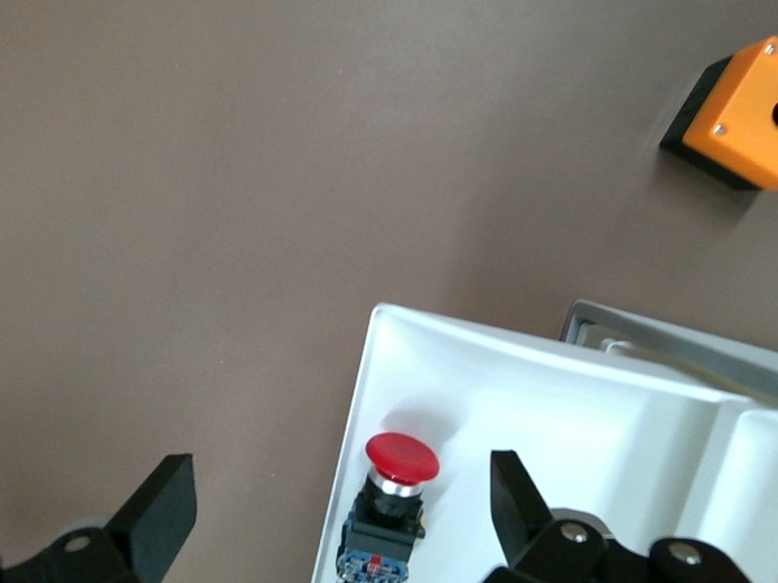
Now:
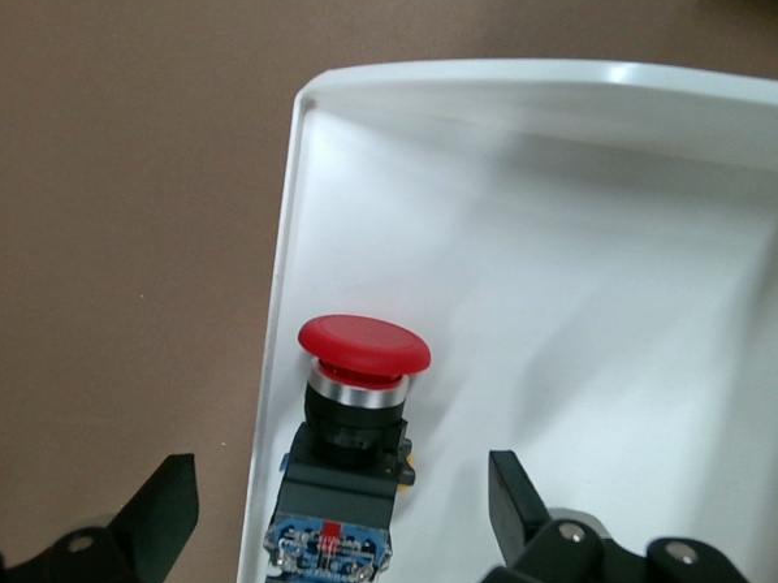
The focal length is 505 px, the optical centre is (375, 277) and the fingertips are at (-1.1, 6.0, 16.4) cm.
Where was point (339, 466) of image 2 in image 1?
[383, 525]
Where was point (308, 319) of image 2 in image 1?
[371, 437]
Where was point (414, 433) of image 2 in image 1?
[425, 505]
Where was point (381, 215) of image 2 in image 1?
[417, 376]
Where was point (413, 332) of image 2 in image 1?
[428, 444]
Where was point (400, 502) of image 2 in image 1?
[415, 547]
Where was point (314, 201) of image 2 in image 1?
[378, 364]
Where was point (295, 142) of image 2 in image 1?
[371, 332]
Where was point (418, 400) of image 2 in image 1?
[428, 484]
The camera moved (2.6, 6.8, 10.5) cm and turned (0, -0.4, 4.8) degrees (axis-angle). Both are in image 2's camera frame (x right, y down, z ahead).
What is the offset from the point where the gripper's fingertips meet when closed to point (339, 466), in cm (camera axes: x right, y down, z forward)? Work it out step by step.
In image 1: (383, 525)
Lens distortion: small
Corrected for the turn = (383, 525) rotated by (0, 0.4, -4.8) degrees = (407, 523)
Parallax in x = 407 - 339 = 68 px
Pixels from centre = 407 - 375 = 32 px
Depth = (focal length · move right - pixels from centre · move ahead) / parallax = (505 · 2.6 - 32 · 10.5) / 68 = (1313 - 336) / 68 = 977 / 68 = 14.4 cm
Right of the camera = (x - centre x) · depth / focal length = (339 - 375) · 14.4 / 505 = -1.0 cm
Down from the camera = (y - centre y) · depth / focal length = (466 - 277) · 14.4 / 505 = 5.4 cm
From the fingertips = (right, down, depth) - fingertips = (-1.0, 5.4, 14.4) - (-1.1, 6.0, 16.4) = (0.1, -0.6, -2.0) cm
Between the fingers? yes
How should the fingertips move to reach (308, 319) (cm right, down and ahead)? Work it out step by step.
In image 1: (371, 437)
Lens distortion: small
Corrected for the turn = (371, 437) rotated by (0, 0.4, -4.8) degrees = (388, 437)
Parallax in y = 437 - 319 = 118 px
Pixels from centre = 437 - 277 = 160 px
Depth = (focal length · move down - pixels from centre · move ahead) / parallax = (505 · 6.8 - 160 · 10.5) / 118 = (3434 - 1680) / 118 = 1754 / 118 = 14.9 cm
Right of the camera = (x - centre x) · depth / focal length = (308 - 375) · 14.9 / 505 = -2.0 cm
Down from the camera = (y - centre y) · depth / focal length = (319 - 277) · 14.9 / 505 = 1.2 cm
From the fingertips = (right, down, depth) - fingertips = (-2.0, 1.2, 14.9) - (-1.1, 6.0, 16.4) = (-0.9, -4.8, -1.5) cm
Between the fingers? no
